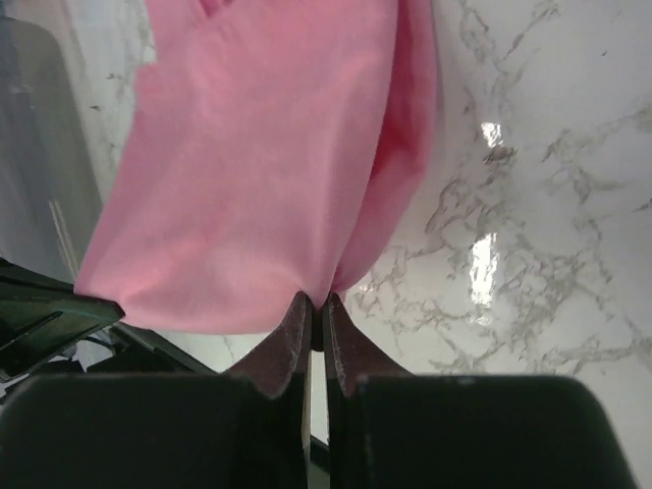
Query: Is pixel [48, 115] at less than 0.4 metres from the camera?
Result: No
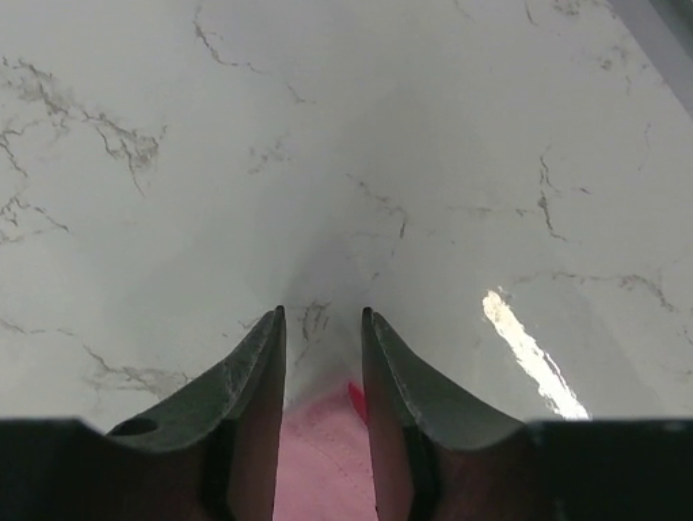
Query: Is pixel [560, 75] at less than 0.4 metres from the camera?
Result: Yes
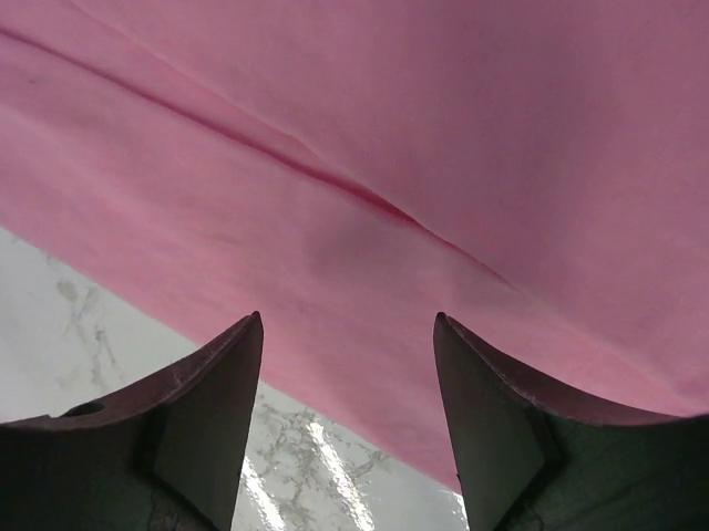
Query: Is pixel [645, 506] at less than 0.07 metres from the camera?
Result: Yes
